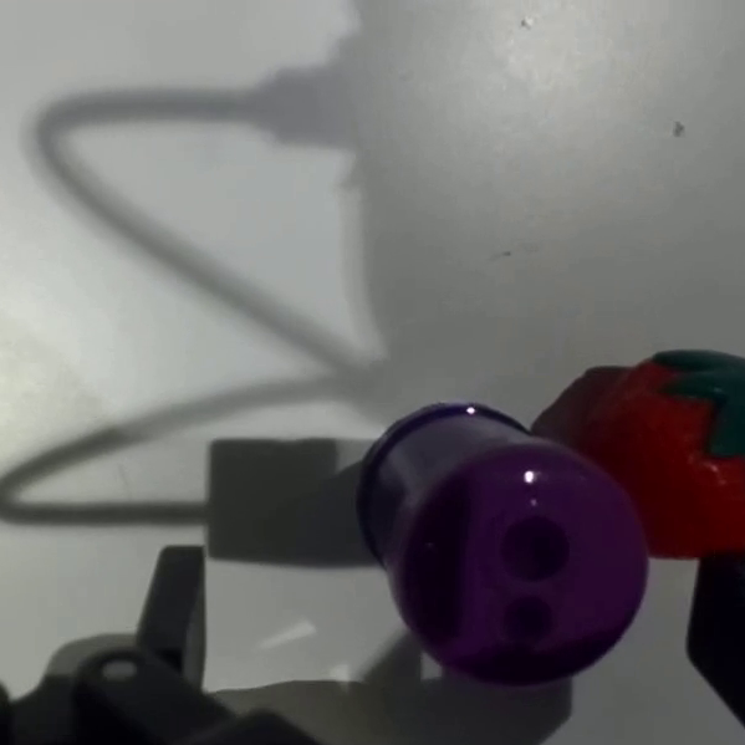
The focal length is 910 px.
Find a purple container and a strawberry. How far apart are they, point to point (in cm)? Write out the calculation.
Purple container: at (505, 539), depth ≈ 15.6 cm
Strawberry: at (693, 427), depth ≈ 17.2 cm
Offset across the image ≈ 4.4 cm
Depth offset = 17.2 − 15.6 = 1.6 cm
Distance = √(offset across the image² + depth offset²) = √(4.4² + 1.6²) = 4.7 cm
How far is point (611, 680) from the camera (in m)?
0.228
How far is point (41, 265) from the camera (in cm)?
20.1
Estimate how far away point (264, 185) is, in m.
0.199
